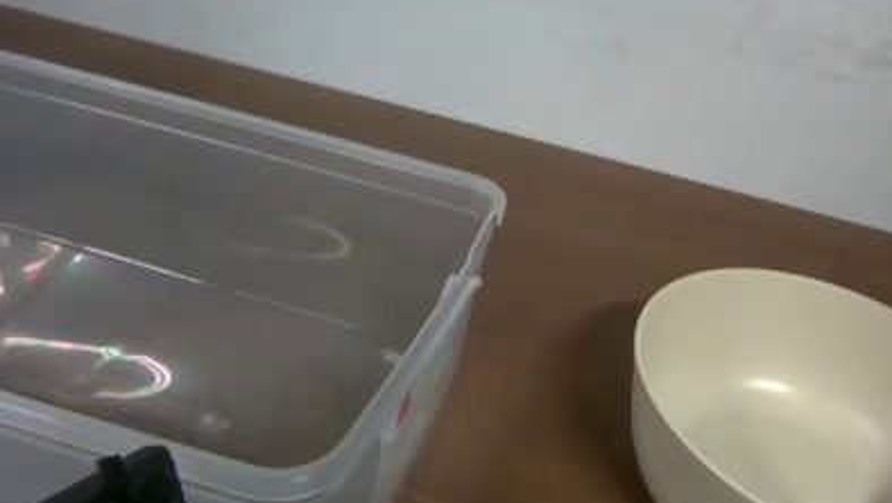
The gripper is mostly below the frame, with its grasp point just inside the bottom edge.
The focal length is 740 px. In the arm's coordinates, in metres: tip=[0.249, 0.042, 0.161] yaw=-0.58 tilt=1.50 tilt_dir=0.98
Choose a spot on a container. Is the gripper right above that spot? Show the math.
Container: pixel (132, 268)
Where the gripper would land: below the image
Offset right in the image ~ -0.193 m
Offset up in the image ~ 0.263 m
Image right, in the arm's axes = (cos(yaw), sin(yaw)) = (cos(-0.58), sin(-0.58)) = (0.836, -0.548)
Image up, in the arm's axes = (-sin(yaw), cos(yaw)) = (0.548, 0.836)
Move = offset right * image right + offset up * image up = -0.193 * (0.836, -0.548) + 0.263 * (0.548, 0.836) = (-0.017, 0.326) m
Goal = tip + move = (0.249, 0.042) + (-0.017, 0.326) = (0.232, 0.368) m
Distance to move = sqrt((-0.017)**2 + 0.326**2) = 0.326 m
Lined up (within 0.02 m)? 0.326 >= 0.02, so no
